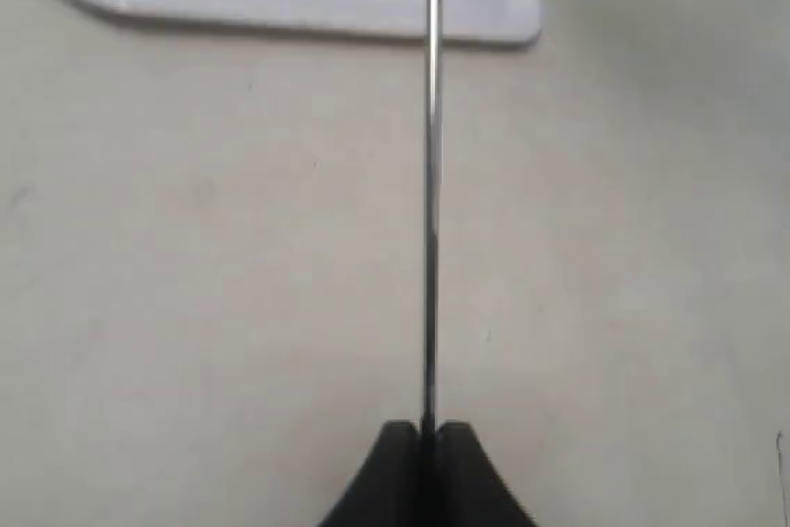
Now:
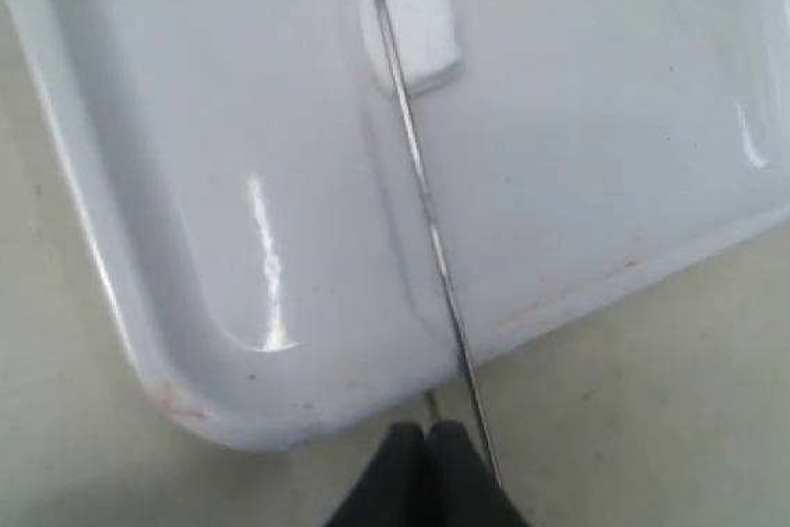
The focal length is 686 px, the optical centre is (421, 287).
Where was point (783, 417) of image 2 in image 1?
[530, 193]
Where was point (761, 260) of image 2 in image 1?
[497, 83]
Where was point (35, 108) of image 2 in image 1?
out of view
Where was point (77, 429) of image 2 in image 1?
out of view
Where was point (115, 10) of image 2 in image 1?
out of view
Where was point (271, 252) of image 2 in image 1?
out of view
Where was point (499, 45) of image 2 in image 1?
out of view
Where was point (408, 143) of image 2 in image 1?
out of view
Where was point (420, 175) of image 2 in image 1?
out of view
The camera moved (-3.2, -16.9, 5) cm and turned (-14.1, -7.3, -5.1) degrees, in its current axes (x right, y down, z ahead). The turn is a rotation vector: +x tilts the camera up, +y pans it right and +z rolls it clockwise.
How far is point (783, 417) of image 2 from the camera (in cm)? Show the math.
Same point in image 1: (530, 193)
Lens distortion: small
Without the rotation = (530, 193) rotated by (14.1, 7.3, 5.1) degrees = (650, 21)
Shift in y = 21 - 417 = -396 px
Pixels from centre = 21 - 287 = -266 px
Depth = (focal length · move down - pixels from centre · move ahead) / shift = (686 · (-16.9) - (-266) · 5) / (-396) = (-11593.4 - (-1330)) / (-396) = -10263.4 / (-396) = 25.9 cm
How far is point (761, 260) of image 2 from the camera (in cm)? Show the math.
Same point in image 1: (497, 83)
Lens distortion: small
Without the rotation = (497, 83) rotated by (14.1, 7.3, 5.1) degrees = (631, -115)
Shift in y = -115 - 260 = -375 px
Pixels from centre = -115 - 287 = -402 px
Depth = (focal length · move down - pixels from centre · move ahead) / shift = (686 · (-16.9) - (-402) · 5) / (-375) = (-11593.4 - (-2010)) / (-375) = -9583.4 / (-375) = 25.6 cm
